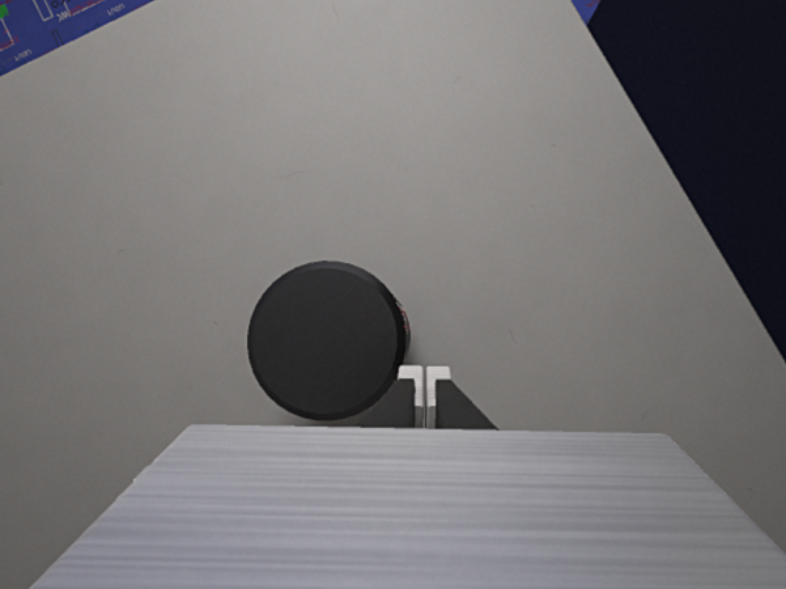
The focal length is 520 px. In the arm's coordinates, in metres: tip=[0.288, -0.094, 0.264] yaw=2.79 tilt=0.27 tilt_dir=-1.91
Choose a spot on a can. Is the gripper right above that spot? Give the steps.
Can: pixel (327, 340)
Spot straight below the gripper: (422, 359)
Error right in the picture: about -0.043 m
Error up in the picture: about 0.014 m
Picture right, in the arm's axes = (cos(yaw), sin(yaw)) = (cos(2.79), sin(2.79)) = (-0.939, 0.344)
Picture up, in the arm's axes = (-sin(yaw), cos(yaw)) = (-0.344, -0.939)
Move = error right * picture right + error up * picture up = -0.043 * (-0.939, 0.344) + 0.014 * (-0.344, -0.939) = (0.036, -0.028) m
New position = tip + move = (0.288, -0.094) + (0.036, -0.028) = (0.324, -0.122) m
Distance to move = sqrt(0.036^2 + (-0.028)^2) = 0.046 m
Lined up (within 0.02 m)? 0.046 >= 0.02, so no
